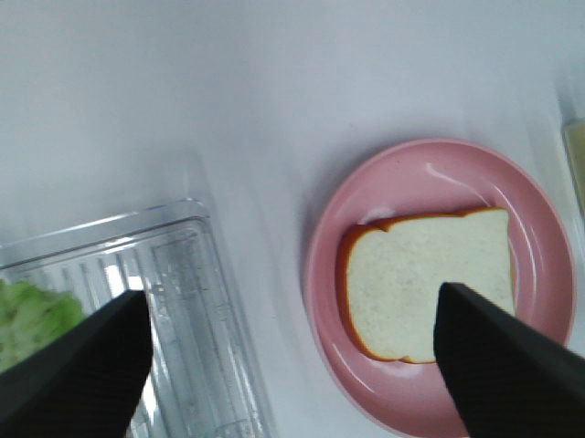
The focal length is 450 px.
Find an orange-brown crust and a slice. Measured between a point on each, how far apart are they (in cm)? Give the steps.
Orange-brown crust: pixel (354, 232), depth ~ 32.2 cm
Slice: pixel (395, 262), depth ~ 31.5 cm
Difference in the image plane ~ 3.4 cm
Depth difference = 32.2 - 31.5 = 0.7 cm
Distance = sqrt(difference in the image plane**2 + depth difference**2) = sqrt(3.4**2 + 0.7**2) = 3.5 cm
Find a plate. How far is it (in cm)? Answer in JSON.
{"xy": [433, 175], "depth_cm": 34.4}
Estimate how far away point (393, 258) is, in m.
0.32
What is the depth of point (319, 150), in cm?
33.3
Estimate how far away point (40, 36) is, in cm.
29.1
